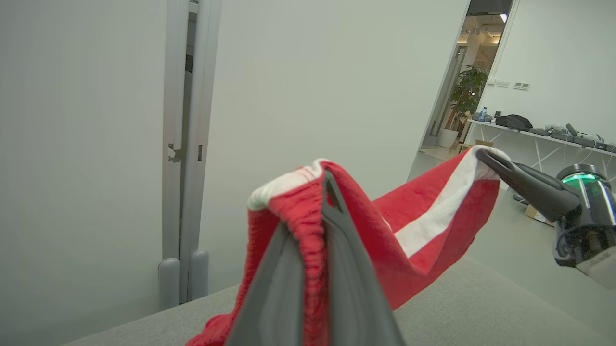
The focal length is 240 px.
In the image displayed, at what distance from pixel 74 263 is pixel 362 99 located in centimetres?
78.1

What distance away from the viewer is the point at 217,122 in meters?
0.483

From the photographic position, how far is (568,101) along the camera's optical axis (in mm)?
2459

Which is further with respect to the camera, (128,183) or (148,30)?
(128,183)

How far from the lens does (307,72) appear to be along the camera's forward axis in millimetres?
576

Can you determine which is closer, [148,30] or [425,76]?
[148,30]

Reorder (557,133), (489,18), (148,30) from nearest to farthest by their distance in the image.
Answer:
(148,30) → (557,133) → (489,18)

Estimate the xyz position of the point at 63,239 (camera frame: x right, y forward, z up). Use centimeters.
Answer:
(-42.0, 37.9, -12.7)

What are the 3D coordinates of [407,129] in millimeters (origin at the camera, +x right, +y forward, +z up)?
(411, 962, 147)

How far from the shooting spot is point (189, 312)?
0.292 m

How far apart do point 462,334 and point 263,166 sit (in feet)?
1.600

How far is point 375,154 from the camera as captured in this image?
87.6 centimetres

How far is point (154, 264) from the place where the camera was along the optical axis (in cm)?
49.7

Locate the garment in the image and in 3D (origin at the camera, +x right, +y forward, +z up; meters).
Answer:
(423,226), at (0.090, 0.181, -0.047)

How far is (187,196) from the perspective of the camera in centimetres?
49.8

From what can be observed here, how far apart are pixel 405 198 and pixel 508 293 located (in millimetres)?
432

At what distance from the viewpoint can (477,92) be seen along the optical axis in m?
3.730

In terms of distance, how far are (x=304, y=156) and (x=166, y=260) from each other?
1.362 feet
